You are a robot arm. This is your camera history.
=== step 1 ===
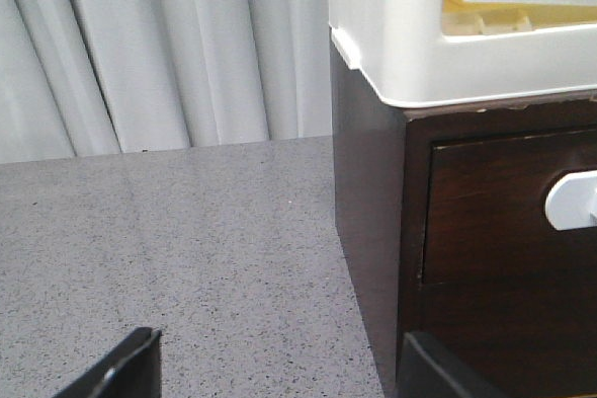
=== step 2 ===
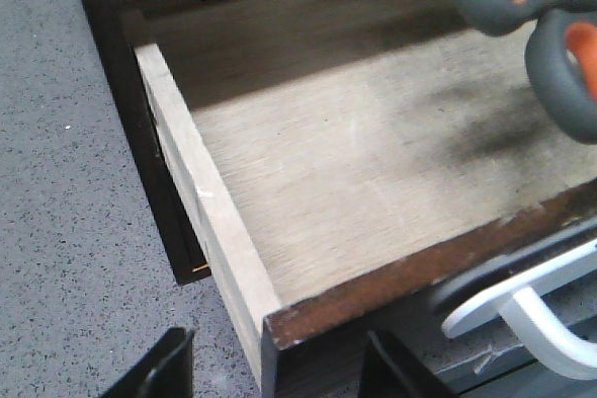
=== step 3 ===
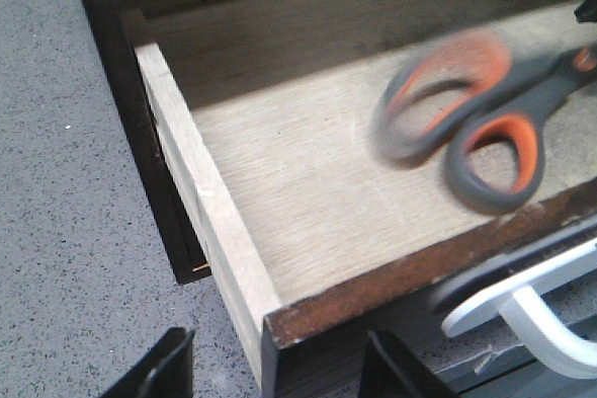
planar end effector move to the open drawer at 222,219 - 17 mm left; 19 mm up
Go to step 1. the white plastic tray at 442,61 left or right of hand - right
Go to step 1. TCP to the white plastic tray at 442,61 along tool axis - 123 mm
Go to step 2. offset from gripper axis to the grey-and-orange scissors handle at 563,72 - 94 mm right; 60 mm up
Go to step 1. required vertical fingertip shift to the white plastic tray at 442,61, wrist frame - 61 mm up
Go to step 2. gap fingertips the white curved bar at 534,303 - 85 mm
